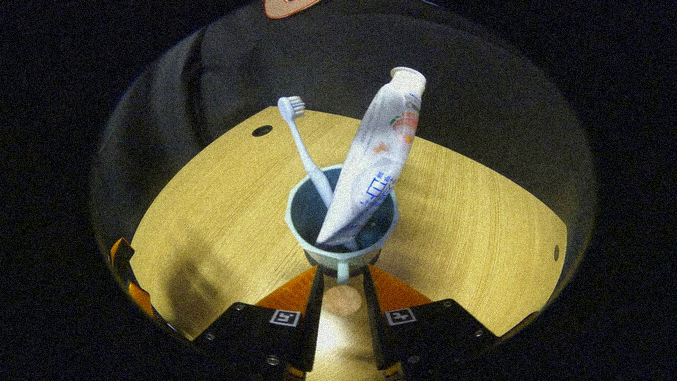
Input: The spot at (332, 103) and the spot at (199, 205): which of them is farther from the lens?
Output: spot at (332, 103)
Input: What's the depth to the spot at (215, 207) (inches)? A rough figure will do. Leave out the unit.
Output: 10
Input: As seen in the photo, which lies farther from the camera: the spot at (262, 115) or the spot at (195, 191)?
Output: spot at (262, 115)
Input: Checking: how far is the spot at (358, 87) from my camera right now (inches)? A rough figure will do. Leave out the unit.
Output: 11
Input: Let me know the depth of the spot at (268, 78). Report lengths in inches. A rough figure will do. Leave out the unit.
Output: 14
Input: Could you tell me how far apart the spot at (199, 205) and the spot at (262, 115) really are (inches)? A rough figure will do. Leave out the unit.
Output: 15
